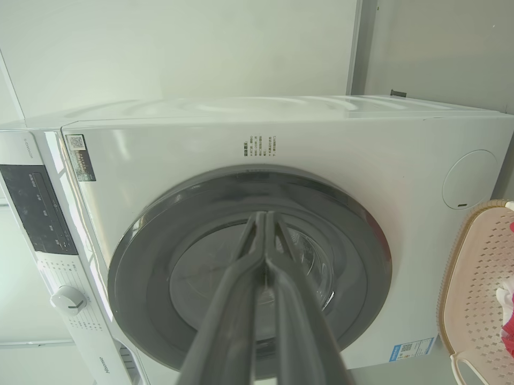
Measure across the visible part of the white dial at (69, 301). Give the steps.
Actual size ≈ 5.7 cm
Opposite edges: (57, 290), (80, 310)
Apparent size = sqrt((80 - 57)^2 + (310 - 290)^2) = 30 px
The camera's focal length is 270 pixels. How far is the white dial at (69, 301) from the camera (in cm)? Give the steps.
Distance from the camera = focal length * actual size / apparent size = 270 * 5.7 / 30 = 51.3 cm
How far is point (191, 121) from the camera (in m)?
0.373
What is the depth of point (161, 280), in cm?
44.5
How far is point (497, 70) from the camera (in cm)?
47.1
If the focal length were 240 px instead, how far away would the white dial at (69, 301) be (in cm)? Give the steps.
Distance from the camera = focal length * actual size / apparent size = 240 * 5.7 / 30 = 45.6 cm
